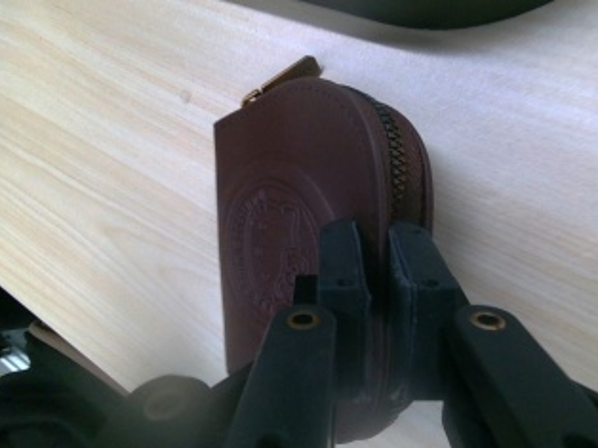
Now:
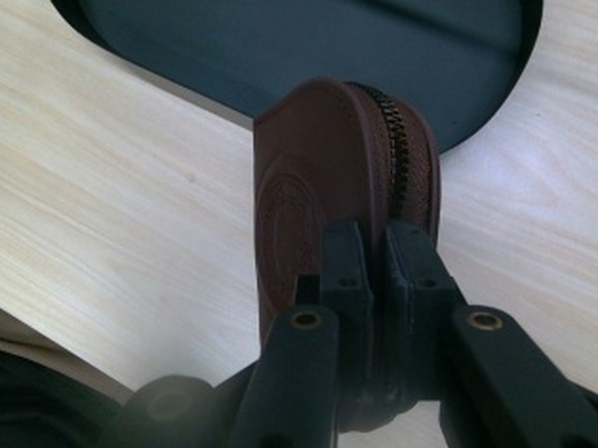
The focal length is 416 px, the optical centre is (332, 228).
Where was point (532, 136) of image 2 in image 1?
out of view
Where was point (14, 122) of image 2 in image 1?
[0, 60]
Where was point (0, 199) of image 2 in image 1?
out of view
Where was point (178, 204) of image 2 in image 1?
[172, 136]
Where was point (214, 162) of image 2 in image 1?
[213, 68]
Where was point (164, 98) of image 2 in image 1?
out of view
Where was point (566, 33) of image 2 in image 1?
out of view
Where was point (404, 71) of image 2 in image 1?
out of view
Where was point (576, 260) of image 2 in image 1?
out of view
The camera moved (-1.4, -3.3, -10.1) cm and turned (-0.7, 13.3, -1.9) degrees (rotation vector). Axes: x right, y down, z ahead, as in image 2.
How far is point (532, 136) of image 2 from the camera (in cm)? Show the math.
Same point in image 1: out of view, so can't triangulate
Depth by eye ~ 23.4 cm
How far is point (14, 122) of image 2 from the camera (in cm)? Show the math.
Same point in image 1: (0, 60)
Lens distortion: small
Without the rotation = (0, 60) rotated by (0.7, -13.3, 1.9) degrees = (-193, -7)
Disparity in x = -193 - 14 = -207 px
Pixels from centre = -193 - 332 = -525 px
Depth = (focal length * move right - pixels from centre * move ahead) / disparity = (416 * (-1.4) - (-525) * (-10.1)) / (-207) = (-582.4 - 5302.5) / (-207) = -5884.9 / (-207) = 28.4 cm
